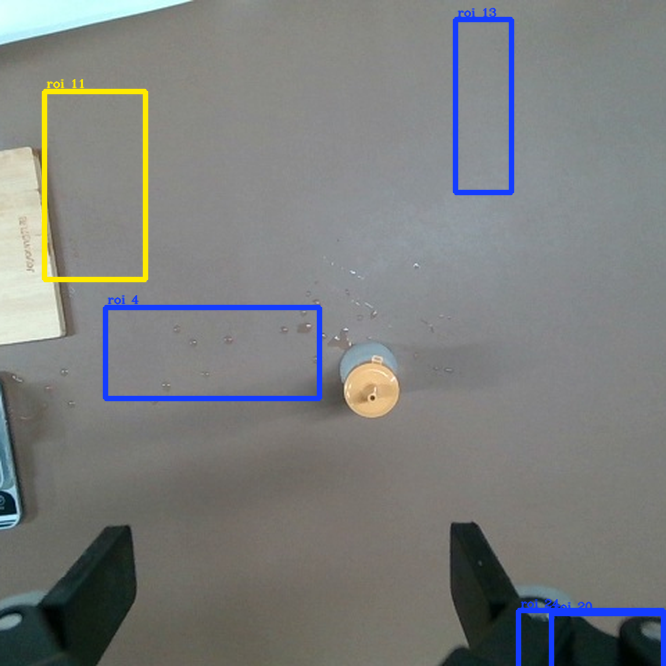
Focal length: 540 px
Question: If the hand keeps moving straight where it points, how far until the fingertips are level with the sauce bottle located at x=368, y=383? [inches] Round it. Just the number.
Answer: 14

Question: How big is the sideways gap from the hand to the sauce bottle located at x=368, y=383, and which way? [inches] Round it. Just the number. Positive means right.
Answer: +2

